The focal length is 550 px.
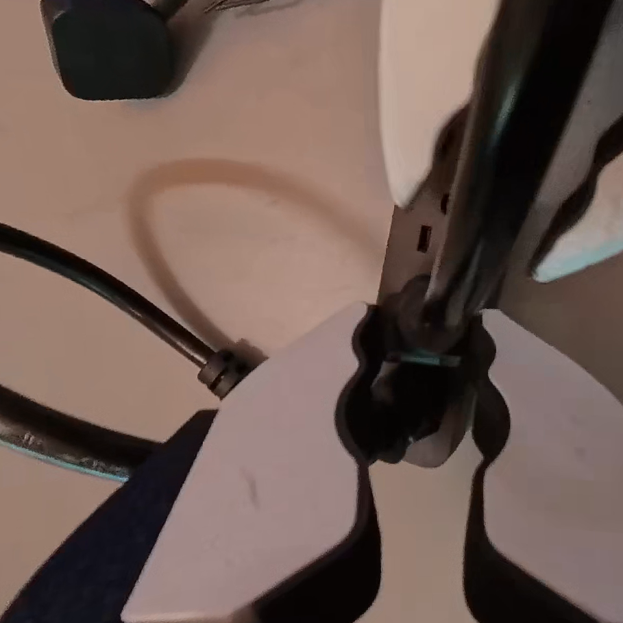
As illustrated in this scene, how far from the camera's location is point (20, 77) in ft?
0.788

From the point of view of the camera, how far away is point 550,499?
0.070 meters

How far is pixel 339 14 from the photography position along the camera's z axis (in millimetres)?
201

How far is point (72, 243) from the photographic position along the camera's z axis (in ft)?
0.810

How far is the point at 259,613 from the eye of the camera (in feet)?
0.206

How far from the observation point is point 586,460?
2.95 inches

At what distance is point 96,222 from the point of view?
0.795 ft

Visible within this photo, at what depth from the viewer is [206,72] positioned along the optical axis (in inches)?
8.62

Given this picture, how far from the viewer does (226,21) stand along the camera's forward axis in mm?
214
